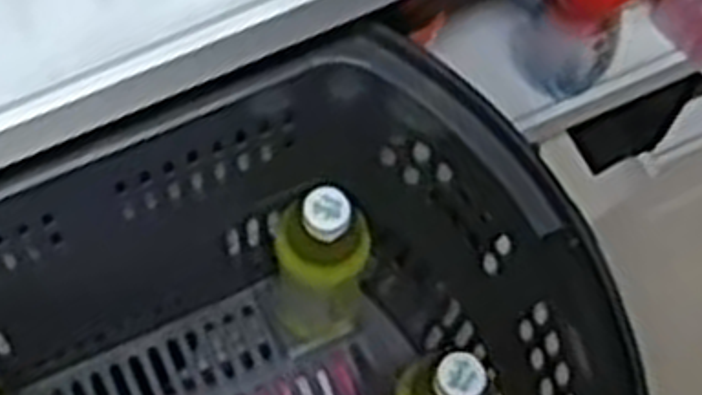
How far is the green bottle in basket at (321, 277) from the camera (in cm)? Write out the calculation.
Edge pixels: (319, 184), (319, 345)
Actual size ≈ 11.4 cm
Size in pixels = 345 - 184 = 161 px
Focal length ≈ 1420 px
Depth = focal length × actual size / size in pixels = 1420 × 11.4 / 161 = 100.5 cm
